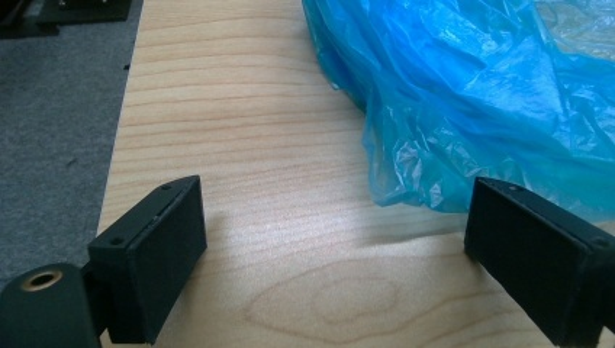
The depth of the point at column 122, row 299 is 6.0 centimetres.
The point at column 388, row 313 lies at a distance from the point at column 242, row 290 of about 4.3 centimetres.
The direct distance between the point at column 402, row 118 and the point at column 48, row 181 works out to 97.1 centimetres.
